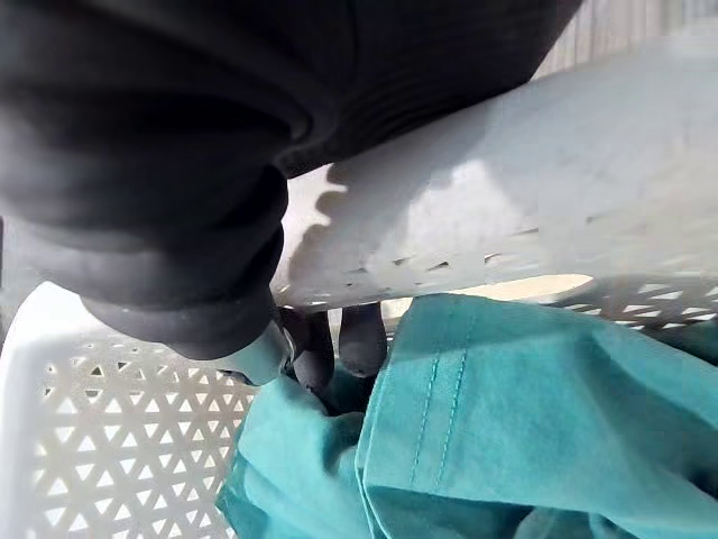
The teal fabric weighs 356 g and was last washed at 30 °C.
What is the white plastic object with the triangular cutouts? A laundry basket or similar bin
Is the camera more than 7 cm away from the surface at (178, 21)? no
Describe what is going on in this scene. A black gripper with dark fingertips is reaching into a white plastic basket with triangular holes. Inside the basket is a teal piece of fabric with a double line of stitching, and the gripper's fingers are at its edge. Bright light casts shadows across the basket's rim.
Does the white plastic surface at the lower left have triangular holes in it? Yes, it is covered in a pattern of triangular holes.
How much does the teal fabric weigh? The teal fabric weighs 356 g.
What's the range from the camera to the surface at (54, 347)? 12.6 cm
Depth comparison between the surface at (212, 403) and the teal cloth at pixel (505, 405): which is farther? the surface at (212, 403)
